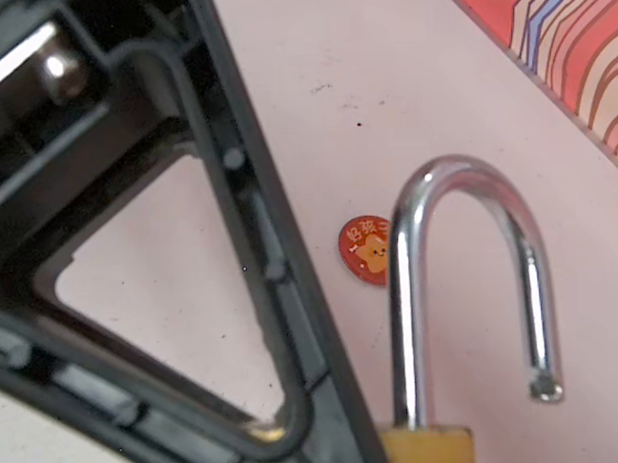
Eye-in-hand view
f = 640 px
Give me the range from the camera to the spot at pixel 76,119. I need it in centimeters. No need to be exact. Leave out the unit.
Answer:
9
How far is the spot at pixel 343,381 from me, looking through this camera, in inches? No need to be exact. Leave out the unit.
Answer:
3
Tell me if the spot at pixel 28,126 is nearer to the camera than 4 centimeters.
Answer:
no
